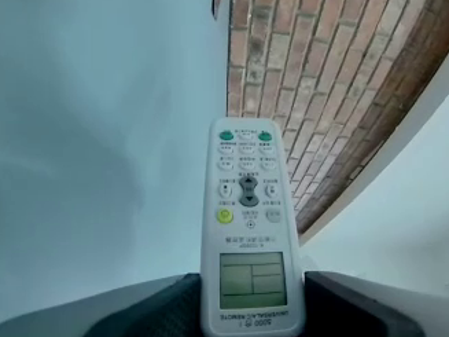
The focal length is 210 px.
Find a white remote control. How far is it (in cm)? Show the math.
Position in the image: (249, 224)
Edges: (203, 231), (295, 231)
Span in pixels = 295 - 203 = 92 px
Real span ≈ 4.4 cm
Distance = focal length * real span / span in pixels = 210 * 4.4 / 92 = 10.0 cm
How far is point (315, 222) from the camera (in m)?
1.562
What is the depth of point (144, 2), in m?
0.111
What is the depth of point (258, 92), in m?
0.658
